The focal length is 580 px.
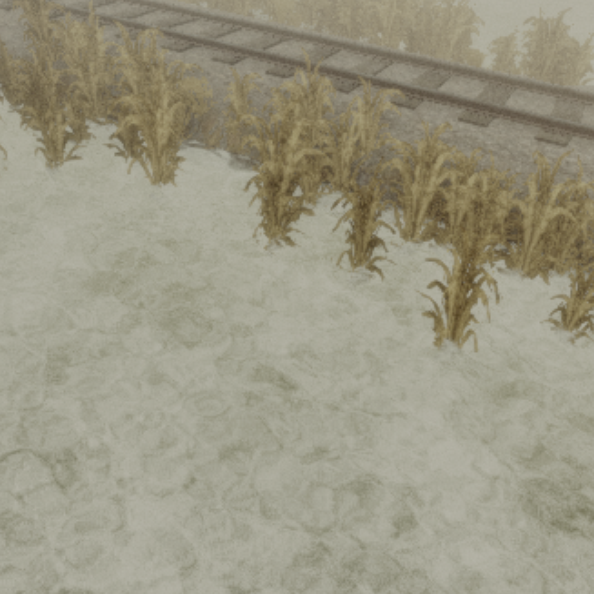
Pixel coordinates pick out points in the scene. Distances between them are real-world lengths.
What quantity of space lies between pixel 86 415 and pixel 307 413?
211 cm

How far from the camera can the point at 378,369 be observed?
6.39 m

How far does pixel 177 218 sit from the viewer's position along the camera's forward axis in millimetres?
8518

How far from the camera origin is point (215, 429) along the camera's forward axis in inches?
229

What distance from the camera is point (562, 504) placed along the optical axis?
207 inches

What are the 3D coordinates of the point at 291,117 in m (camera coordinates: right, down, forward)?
(-0.07, -2.65, 8.22)

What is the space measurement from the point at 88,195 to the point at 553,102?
7914mm

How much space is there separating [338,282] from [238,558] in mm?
3533

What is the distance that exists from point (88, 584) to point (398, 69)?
9.38 meters

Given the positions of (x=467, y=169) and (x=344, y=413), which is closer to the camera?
(x=344, y=413)

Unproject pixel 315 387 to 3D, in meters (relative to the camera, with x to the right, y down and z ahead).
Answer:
(0.21, 0.89, 6.20)

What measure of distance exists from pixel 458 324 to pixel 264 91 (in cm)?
592

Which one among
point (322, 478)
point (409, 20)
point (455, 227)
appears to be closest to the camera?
point (322, 478)

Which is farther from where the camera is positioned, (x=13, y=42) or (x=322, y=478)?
(x=13, y=42)

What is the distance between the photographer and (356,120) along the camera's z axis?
7.73 m

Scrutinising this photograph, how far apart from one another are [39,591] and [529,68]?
12.1 m

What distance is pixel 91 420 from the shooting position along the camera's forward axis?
19.3 feet

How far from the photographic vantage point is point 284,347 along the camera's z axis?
6.62 m

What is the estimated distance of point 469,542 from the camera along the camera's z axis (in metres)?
5.01

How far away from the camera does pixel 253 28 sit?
12.1 m

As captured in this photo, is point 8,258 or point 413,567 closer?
point 413,567

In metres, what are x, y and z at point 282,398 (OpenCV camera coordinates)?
(-0.12, 0.98, 6.10)

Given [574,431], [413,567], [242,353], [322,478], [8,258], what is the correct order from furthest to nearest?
[8,258], [242,353], [574,431], [322,478], [413,567]
